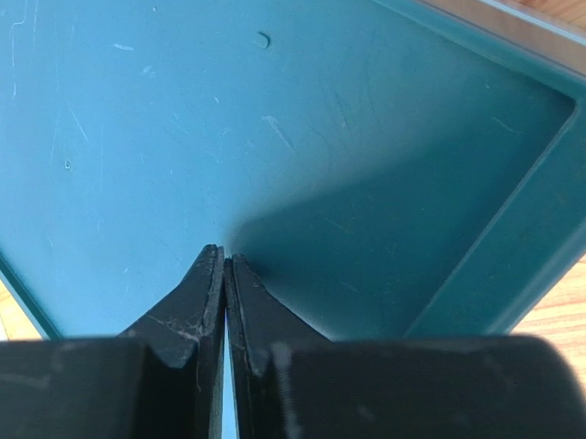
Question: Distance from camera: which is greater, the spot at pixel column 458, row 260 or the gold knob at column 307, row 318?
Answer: not in view

